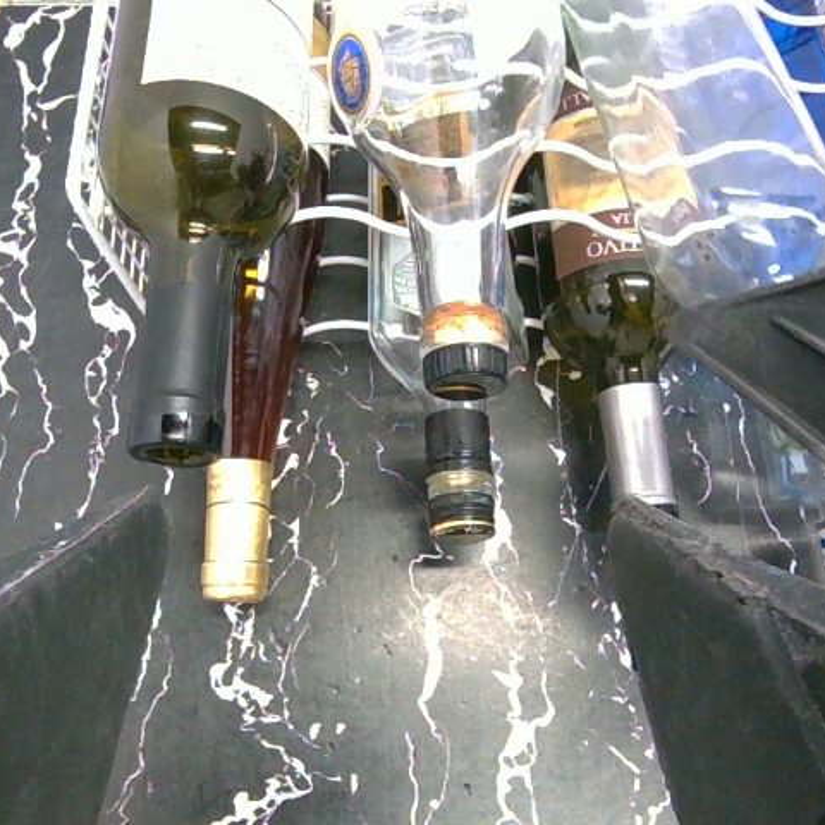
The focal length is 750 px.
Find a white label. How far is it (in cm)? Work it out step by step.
Pixel: (234, 47)
Edges: (143, 67), (308, 71)
Size in the image = √((308 - 143)² + (71 - 67)²) = 165 px
True size ≈ 6.0 cm
Depth = focal length · true size / size in the image = 750 · 6.0 / 165 = 27.3 cm
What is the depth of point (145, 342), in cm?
23.9
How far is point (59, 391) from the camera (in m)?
0.396
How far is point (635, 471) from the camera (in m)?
0.332
